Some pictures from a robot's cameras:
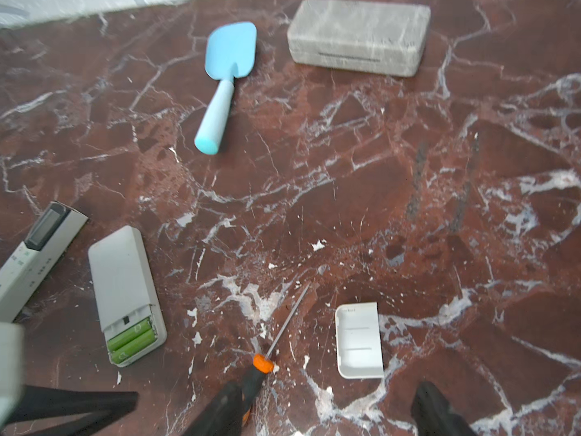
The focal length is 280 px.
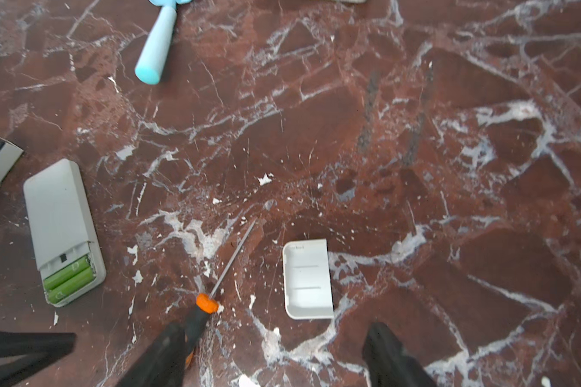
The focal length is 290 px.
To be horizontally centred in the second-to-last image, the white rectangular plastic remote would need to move right.
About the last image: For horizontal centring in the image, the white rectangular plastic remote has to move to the right.
